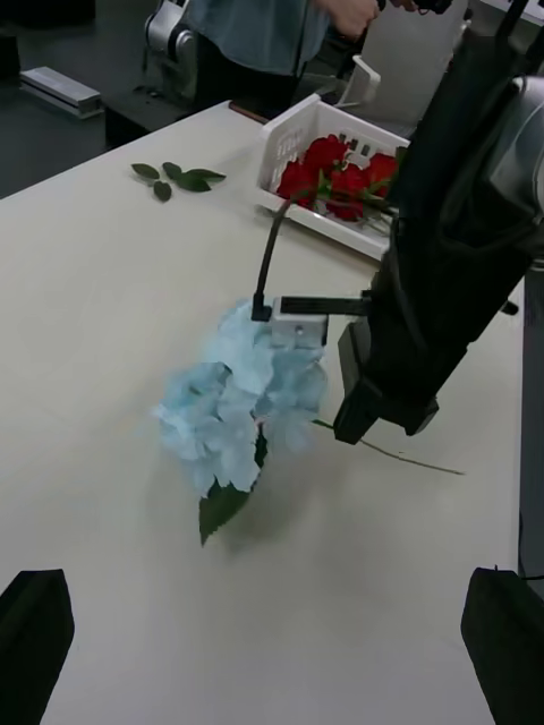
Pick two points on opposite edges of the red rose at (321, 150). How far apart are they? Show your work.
Real size ≈ 6.0 cm
Edges: (313, 141), (336, 167)
Size in pixels = √((336 - 313)² + (167 - 141)²) = 35 px
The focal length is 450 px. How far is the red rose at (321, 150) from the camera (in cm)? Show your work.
Distance from the camera = focal length × real size / size in pixels = 450 × 6.0 / 35 = 77.1 cm
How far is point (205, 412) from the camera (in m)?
0.342
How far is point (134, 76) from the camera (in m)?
2.915
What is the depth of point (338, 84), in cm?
354.5
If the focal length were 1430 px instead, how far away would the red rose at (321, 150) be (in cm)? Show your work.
Distance from the camera = focal length × real size / size in pixels = 1430 × 6.0 / 35 = 245.1 cm
